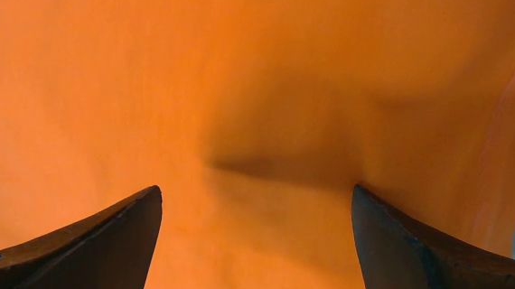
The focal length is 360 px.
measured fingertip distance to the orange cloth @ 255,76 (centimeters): 4.9
